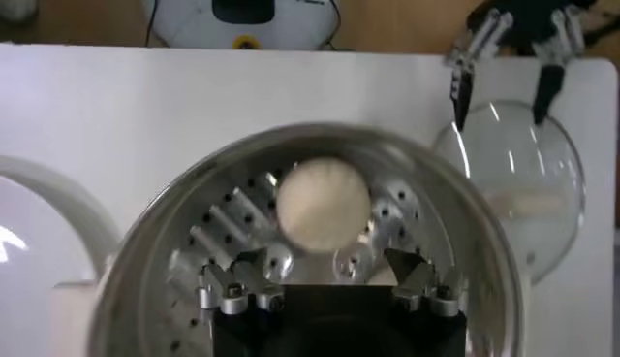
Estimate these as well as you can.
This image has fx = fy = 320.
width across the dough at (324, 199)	7.5 centimetres
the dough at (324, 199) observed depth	23.9 centimetres
